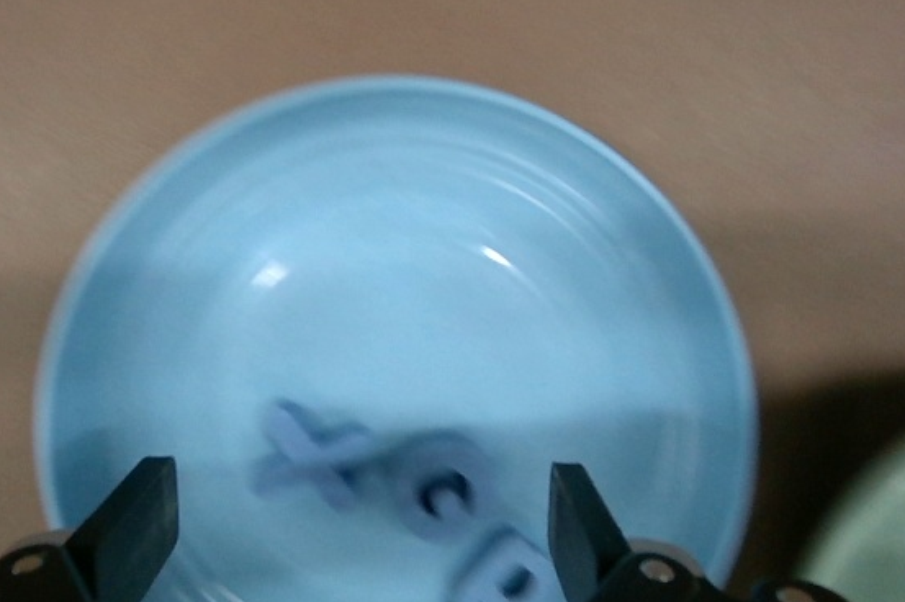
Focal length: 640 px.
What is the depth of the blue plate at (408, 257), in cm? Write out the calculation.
Real size ≈ 19.3 cm
Edges: (43, 357), (745, 357)
Apparent size = 745 - 43 = 702 px
Depth = focal length × real size / apparent size = 640 × 19.3 / 702 = 17.6 cm
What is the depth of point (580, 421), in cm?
19.2
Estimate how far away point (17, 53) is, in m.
0.195
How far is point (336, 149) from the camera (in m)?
0.182
